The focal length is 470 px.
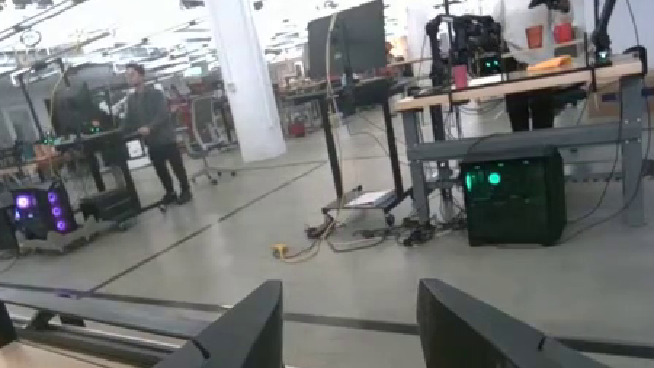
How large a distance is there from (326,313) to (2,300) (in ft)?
6.04

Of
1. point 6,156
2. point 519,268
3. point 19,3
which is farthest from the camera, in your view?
point 19,3

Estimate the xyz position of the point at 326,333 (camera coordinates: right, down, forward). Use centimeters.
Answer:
(-0.5, 68.2, 211.8)

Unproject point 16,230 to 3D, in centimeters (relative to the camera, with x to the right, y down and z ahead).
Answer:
(-303.9, 45.1, 445.1)

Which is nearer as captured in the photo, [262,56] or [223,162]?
[262,56]

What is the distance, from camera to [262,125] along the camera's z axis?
556.8 centimetres

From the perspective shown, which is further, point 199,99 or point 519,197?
point 199,99

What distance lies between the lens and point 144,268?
11.121ft

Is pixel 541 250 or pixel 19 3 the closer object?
pixel 541 250

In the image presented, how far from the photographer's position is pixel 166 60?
5.51 meters

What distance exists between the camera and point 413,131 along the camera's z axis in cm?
303.7

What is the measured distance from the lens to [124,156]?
15.860 ft

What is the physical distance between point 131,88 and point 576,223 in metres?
4.33

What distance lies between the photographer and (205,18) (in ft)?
18.26

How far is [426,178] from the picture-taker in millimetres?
3074

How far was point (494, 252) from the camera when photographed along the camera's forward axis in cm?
261.5

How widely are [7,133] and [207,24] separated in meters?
2.45

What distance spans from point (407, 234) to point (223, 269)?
1240mm

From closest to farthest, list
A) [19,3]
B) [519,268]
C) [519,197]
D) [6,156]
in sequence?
[519,268] → [519,197] → [6,156] → [19,3]

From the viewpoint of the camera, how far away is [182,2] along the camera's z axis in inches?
215.26

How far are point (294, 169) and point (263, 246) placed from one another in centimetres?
223.1

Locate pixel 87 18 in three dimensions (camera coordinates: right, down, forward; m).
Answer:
(-2.620, -1.811, 5.163)

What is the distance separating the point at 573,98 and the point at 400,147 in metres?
1.37
